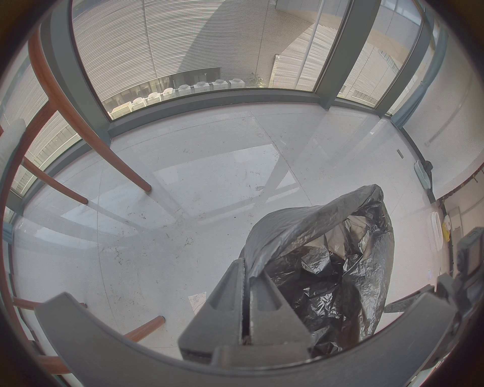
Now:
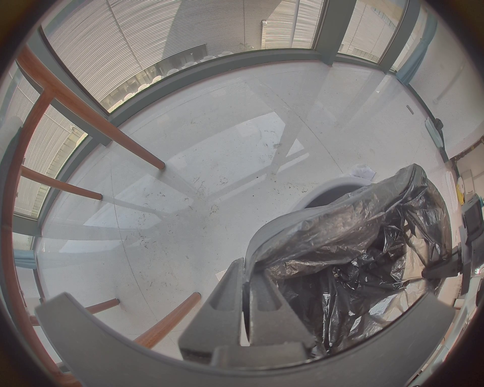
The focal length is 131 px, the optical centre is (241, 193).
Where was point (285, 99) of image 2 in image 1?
[278, 141]
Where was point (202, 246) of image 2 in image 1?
[172, 274]
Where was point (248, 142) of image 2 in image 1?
[234, 180]
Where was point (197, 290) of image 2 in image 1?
[162, 314]
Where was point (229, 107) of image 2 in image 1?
[223, 142]
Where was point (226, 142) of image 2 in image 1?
[212, 177]
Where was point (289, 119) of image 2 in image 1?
[277, 162]
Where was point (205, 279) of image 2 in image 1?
[171, 306]
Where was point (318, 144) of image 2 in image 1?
[301, 190]
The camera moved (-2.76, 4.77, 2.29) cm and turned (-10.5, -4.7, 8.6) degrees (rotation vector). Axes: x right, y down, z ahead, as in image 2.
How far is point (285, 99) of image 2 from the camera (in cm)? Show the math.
Match in image 1: (278, 141)
Lens distortion: too large to triangulate
Depth by eye ≈ 51.1 cm
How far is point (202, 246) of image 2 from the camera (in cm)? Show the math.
Match in image 1: (172, 274)
Lens distortion: too large to triangulate
Depth by eye ≈ 35.0 cm
